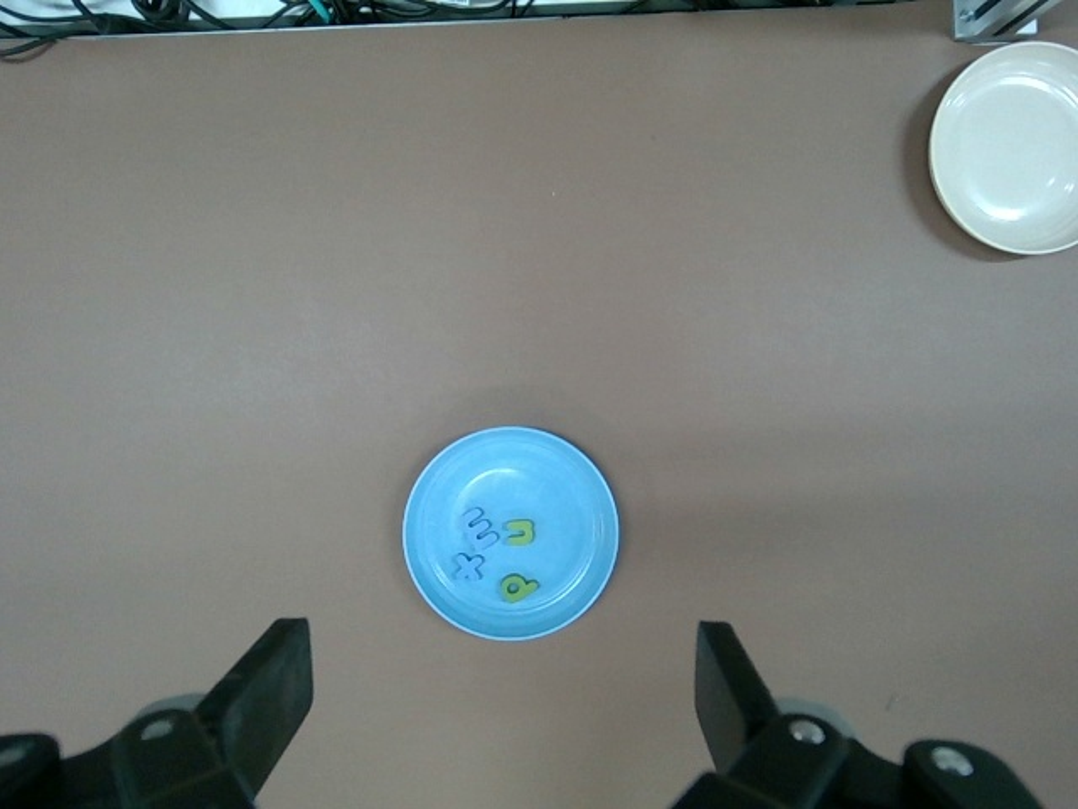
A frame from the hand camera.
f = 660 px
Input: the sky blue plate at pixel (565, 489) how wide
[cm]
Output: 20.0 centimeters
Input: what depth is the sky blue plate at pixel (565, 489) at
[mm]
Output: 625 millimeters
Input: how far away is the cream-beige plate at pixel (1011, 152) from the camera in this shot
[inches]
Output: 25.0 inches
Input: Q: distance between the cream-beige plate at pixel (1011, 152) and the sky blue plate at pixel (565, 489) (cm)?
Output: 54.9 centimeters
